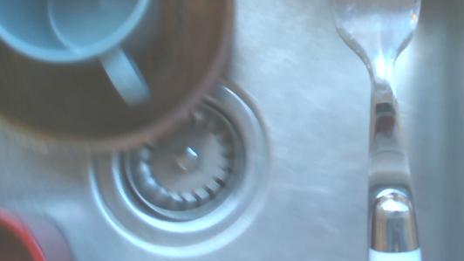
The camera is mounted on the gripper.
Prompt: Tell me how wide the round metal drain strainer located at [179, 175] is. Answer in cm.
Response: 7.5cm.

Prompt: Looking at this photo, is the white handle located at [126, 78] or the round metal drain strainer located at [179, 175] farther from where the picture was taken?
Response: The round metal drain strainer.

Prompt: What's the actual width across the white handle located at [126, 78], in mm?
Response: 15mm.

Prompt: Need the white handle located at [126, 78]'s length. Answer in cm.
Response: 3.3cm.

